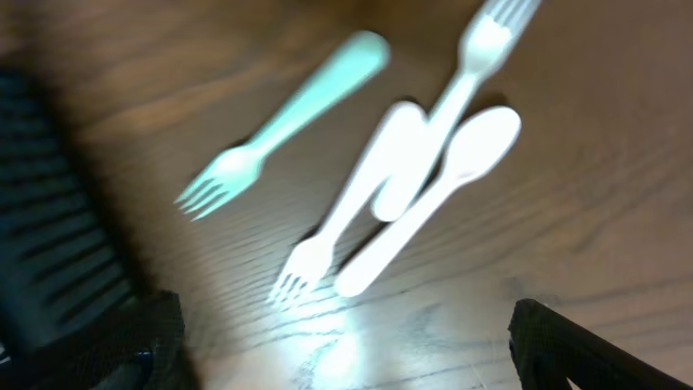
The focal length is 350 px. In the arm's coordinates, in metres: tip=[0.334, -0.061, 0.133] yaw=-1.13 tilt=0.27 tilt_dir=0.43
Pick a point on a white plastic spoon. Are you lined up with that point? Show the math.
White plastic spoon: pixel (482, 141)
Spot straight below the gripper: (343, 212)
Offset right in the image ≈ 0.089 m
Offset up in the image ≈ 0.048 m
Image right, in the arm's axes = (cos(yaw), sin(yaw)) = (cos(-1.13), sin(-1.13)) = (0.427, -0.904)
Image up, in the arm's axes = (-sin(yaw), cos(yaw)) = (0.904, 0.427)
Move = offset right × image right + offset up × image up = 0.089 × (0.427, -0.904) + 0.048 × (0.904, 0.427) = (0.081, -0.060) m
Goal = tip + move = (0.334, -0.061) + (0.081, -0.060) = (0.415, -0.121) m
Distance to move = √(0.081² + (-0.060)²) = 0.101 m
Lined up (within 0.02 m)? 0.101 ≥ 0.02, so no
